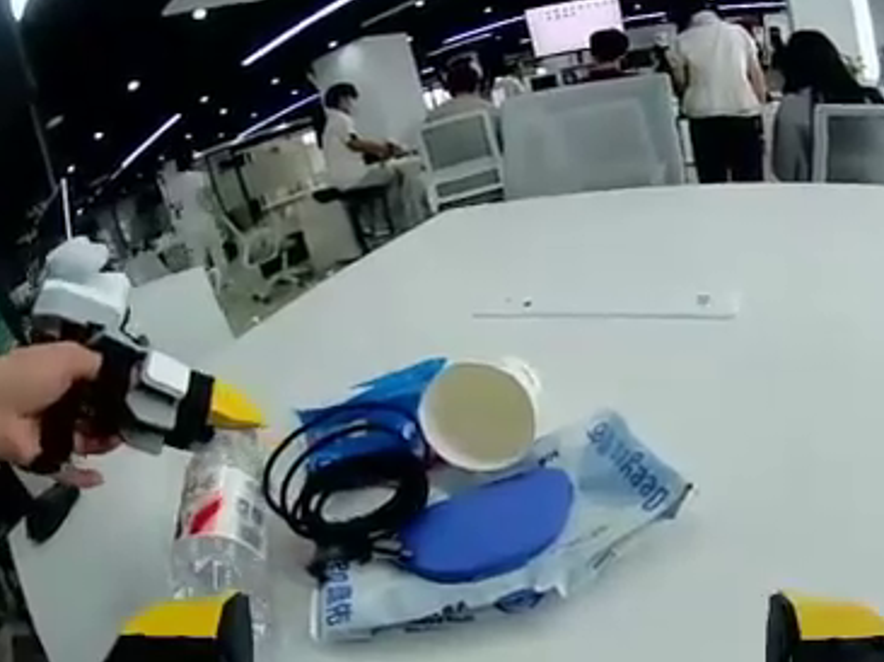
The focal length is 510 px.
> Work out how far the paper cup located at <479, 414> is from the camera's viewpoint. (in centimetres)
33.5 centimetres
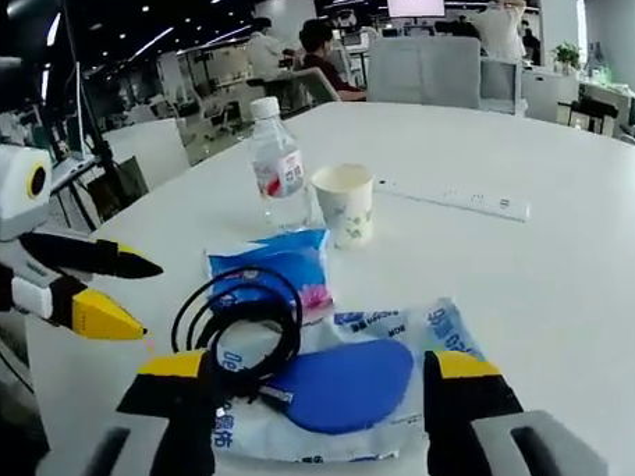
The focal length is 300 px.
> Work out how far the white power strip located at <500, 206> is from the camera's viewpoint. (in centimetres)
37.9 centimetres
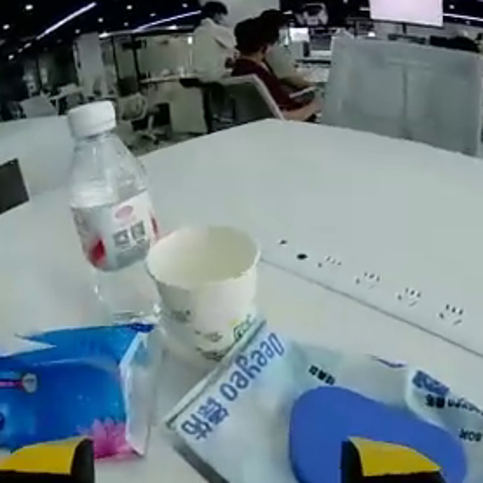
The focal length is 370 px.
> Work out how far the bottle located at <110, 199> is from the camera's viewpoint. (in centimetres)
24.6 centimetres
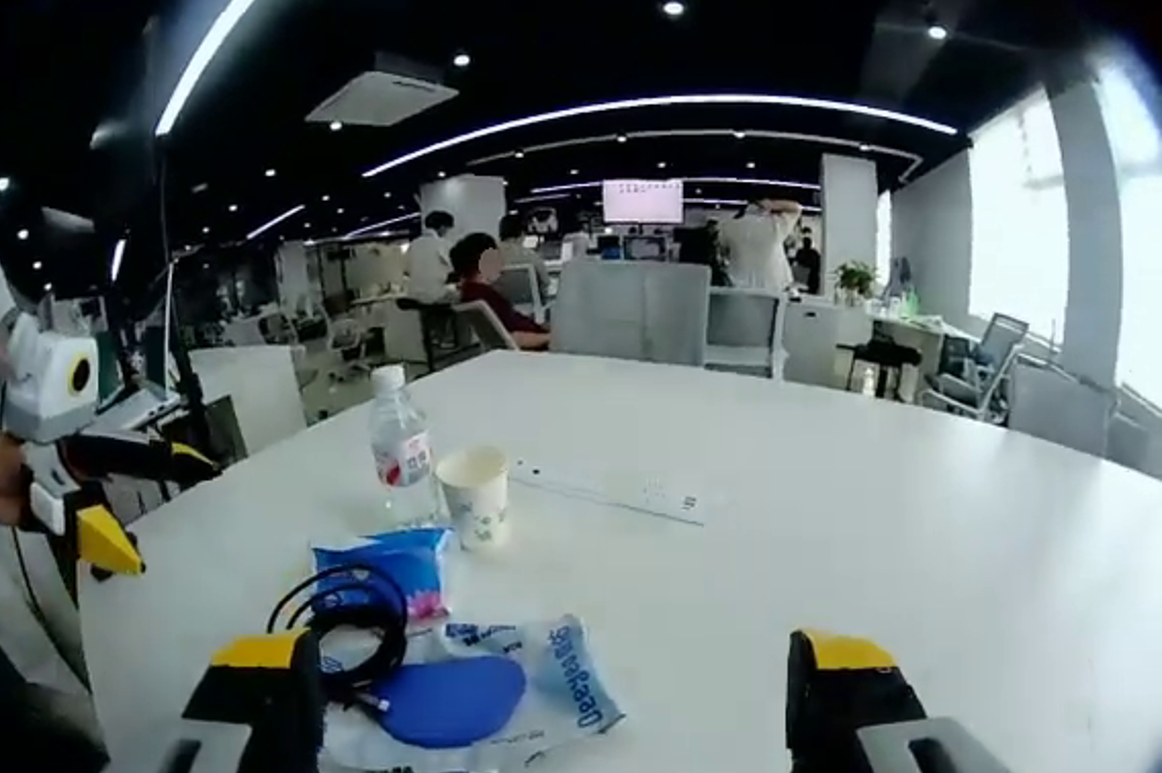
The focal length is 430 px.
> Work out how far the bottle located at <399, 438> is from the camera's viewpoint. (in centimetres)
41.9 centimetres
